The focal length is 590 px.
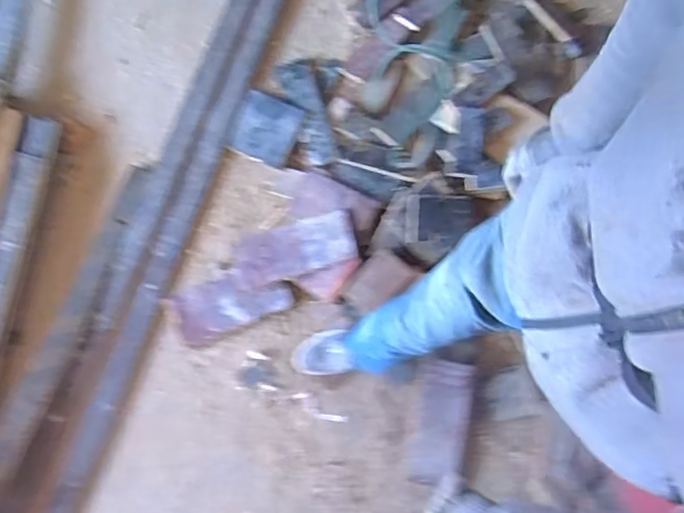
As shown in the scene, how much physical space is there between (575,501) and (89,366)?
4.069 feet

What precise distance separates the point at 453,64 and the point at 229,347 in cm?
96.0

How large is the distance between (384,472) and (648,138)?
4.119 ft

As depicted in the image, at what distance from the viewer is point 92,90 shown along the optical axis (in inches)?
66.54

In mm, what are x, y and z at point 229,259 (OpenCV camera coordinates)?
(-302, 7, 1577)

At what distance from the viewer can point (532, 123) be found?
1.504 meters

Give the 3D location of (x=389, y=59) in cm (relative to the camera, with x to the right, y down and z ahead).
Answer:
(12.5, -52.4, 156.4)

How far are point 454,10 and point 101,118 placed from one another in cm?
104.5

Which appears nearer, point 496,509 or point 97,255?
point 496,509

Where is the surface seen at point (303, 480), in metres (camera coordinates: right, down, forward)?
(-0.094, 0.555, 1.459)

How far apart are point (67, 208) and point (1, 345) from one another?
0.391 metres

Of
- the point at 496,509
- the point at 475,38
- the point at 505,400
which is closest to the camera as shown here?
the point at 496,509

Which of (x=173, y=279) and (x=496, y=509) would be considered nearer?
(x=496, y=509)

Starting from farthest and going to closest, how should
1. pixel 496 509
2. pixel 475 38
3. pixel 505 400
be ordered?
pixel 475 38
pixel 505 400
pixel 496 509

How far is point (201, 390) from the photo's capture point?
1534 millimetres

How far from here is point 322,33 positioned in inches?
65.77

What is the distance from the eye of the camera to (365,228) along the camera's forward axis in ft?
5.085

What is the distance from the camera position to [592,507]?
1.361m

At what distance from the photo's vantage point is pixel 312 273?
1.506 meters

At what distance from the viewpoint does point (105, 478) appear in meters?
1.493

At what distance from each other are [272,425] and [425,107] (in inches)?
36.07

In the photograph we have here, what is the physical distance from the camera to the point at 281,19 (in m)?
1.704
